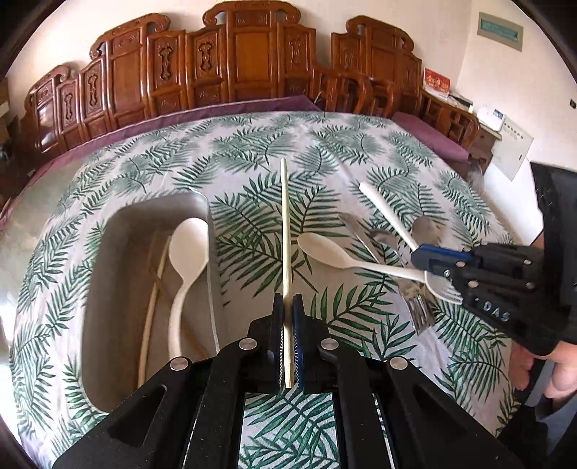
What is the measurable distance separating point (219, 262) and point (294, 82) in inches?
46.40

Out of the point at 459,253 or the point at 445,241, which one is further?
the point at 445,241

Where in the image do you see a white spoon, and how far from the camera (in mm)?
(189, 245), 209 mm

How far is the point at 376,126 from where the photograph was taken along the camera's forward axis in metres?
0.542

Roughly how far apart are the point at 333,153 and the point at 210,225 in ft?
0.969

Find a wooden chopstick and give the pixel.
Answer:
[285, 231]

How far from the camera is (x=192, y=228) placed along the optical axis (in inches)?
8.42

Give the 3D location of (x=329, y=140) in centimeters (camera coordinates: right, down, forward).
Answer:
(8.8, -22.5, 43.2)

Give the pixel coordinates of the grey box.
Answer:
(119, 253)

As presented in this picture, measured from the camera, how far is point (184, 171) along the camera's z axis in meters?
0.329

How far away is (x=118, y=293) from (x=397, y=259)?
1.041ft

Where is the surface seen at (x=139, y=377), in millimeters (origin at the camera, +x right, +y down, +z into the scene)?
(-131, 116, 137)

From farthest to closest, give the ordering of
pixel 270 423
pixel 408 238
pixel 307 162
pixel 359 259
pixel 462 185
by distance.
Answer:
pixel 462 185 → pixel 307 162 → pixel 359 259 → pixel 408 238 → pixel 270 423

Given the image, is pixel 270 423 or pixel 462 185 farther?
pixel 462 185

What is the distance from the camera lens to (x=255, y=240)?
0.247 m

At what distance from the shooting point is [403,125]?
33.97 inches

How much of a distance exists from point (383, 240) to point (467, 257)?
0.125 m

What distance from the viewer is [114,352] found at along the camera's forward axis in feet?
0.461

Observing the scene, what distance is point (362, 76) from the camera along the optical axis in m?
0.579

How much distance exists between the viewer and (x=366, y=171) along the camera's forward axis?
36.3cm
